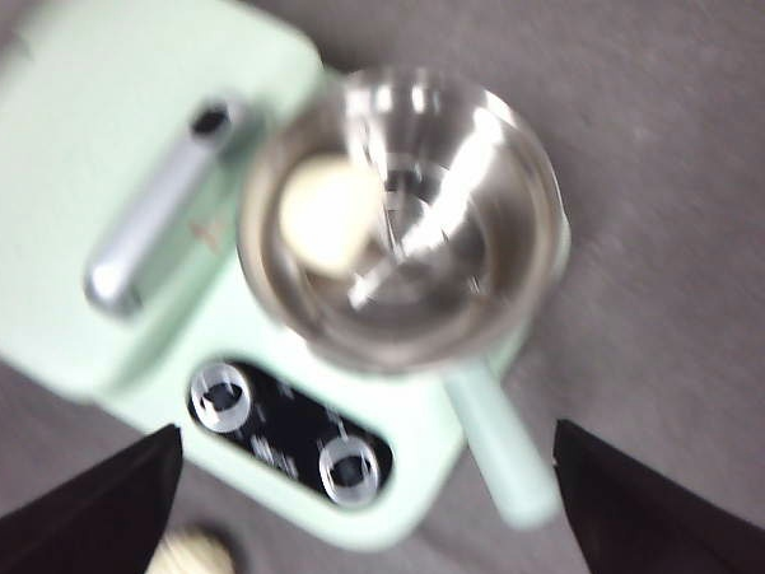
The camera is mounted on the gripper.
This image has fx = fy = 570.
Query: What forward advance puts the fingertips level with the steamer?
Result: 204 mm
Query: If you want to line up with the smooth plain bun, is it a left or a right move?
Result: Left
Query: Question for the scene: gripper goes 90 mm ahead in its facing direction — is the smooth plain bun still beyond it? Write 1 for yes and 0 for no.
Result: 1
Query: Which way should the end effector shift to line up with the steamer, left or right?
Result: Right
